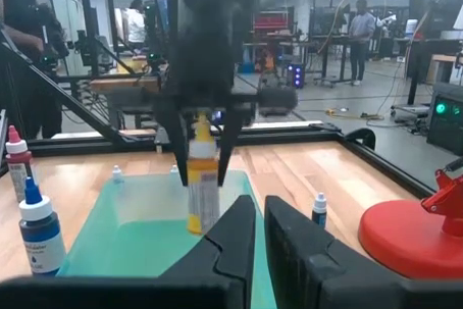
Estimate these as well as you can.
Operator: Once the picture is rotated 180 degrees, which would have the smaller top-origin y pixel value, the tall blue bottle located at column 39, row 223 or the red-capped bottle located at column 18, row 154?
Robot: the tall blue bottle
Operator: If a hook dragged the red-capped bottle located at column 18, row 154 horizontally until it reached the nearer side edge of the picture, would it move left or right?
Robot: left
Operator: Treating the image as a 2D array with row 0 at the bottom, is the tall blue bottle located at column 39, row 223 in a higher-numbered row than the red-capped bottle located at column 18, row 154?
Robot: no
